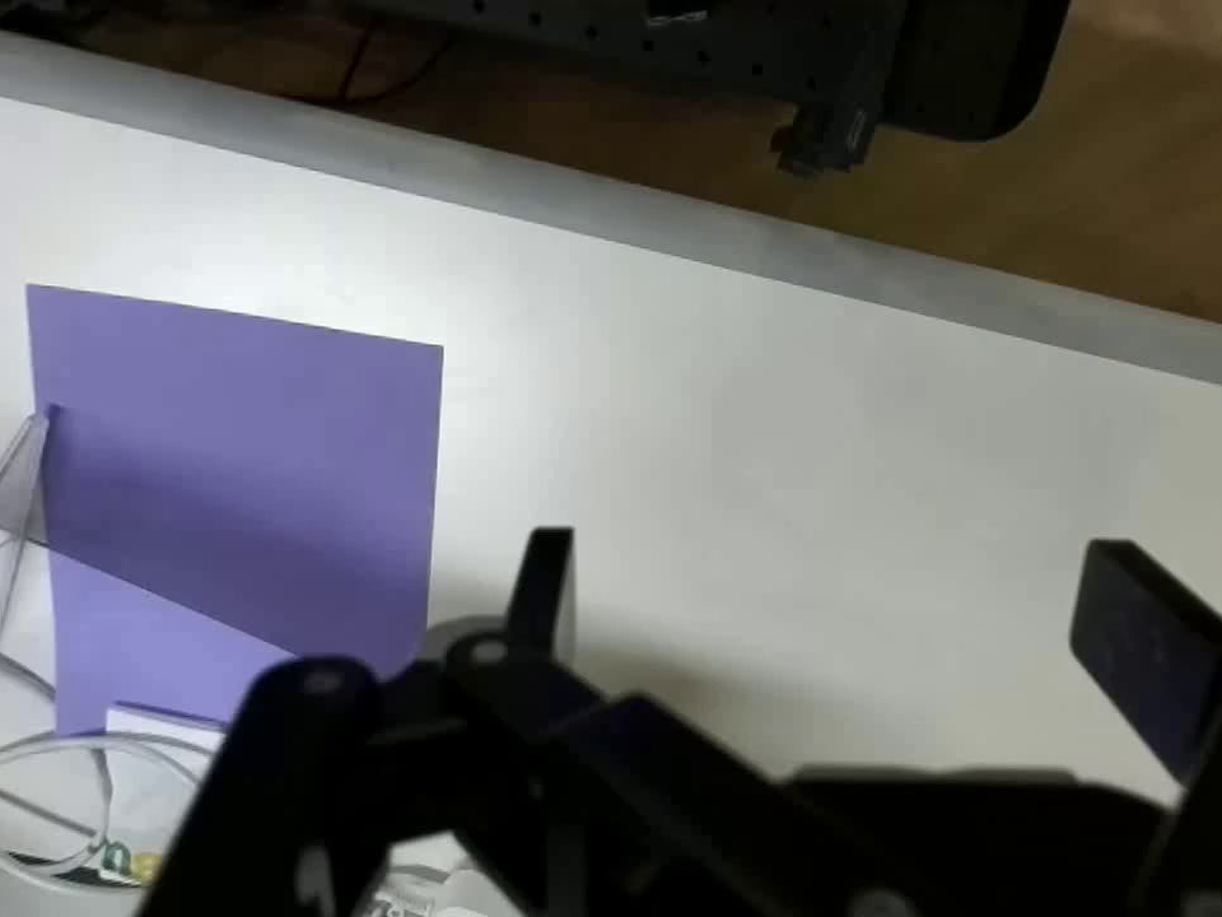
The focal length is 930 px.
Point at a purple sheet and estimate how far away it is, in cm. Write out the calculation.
Position in the image: (239, 454)
Opposite edges: (45, 509), (432, 480)
Apparent size = sqrt((432 - 45)**2 + (509 - 480)**2) = 388 px
Actual size ~ 26.3 cm
Distance = focal length * actual size / apparent size = 930 * 26.3 / 388 = 63.0 cm
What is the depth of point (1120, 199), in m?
1.480
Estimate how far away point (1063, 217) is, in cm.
149.0
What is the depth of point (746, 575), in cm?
63.0
